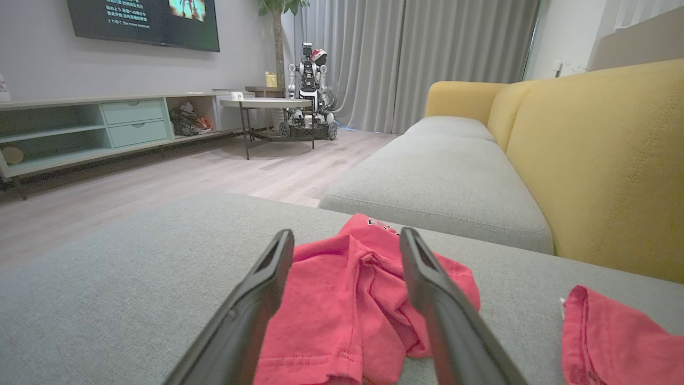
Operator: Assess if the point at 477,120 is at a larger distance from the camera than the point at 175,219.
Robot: yep
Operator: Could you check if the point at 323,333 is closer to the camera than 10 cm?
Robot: nope
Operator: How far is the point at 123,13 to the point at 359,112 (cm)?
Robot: approx. 272 cm
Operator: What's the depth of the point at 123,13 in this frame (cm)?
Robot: approx. 181 cm
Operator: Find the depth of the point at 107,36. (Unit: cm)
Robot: approx. 177 cm
